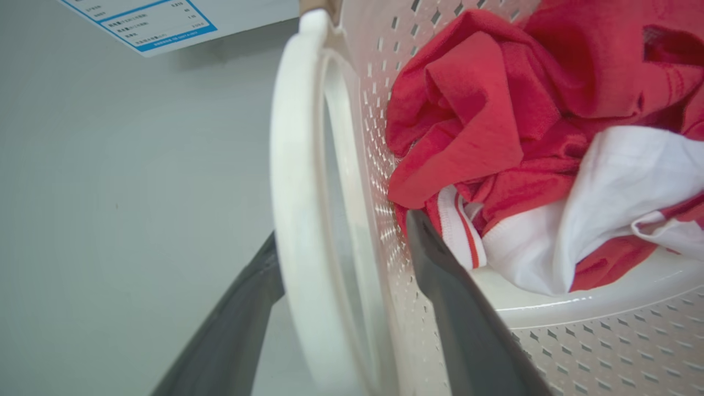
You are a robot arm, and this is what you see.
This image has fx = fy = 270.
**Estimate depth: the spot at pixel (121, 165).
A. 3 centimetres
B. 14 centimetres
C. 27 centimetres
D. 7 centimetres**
C.

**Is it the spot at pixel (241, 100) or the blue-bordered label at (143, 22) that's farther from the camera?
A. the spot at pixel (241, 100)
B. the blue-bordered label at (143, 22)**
A.

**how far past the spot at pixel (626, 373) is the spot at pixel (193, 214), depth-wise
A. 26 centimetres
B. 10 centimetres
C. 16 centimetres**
B.

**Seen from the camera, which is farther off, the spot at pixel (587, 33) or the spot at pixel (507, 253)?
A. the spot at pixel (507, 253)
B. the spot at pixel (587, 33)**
A.

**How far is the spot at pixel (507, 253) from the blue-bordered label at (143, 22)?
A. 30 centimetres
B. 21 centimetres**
A.

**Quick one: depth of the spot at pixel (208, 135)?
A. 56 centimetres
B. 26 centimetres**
B.

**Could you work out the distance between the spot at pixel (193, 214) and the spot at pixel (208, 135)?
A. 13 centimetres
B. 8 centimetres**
B.

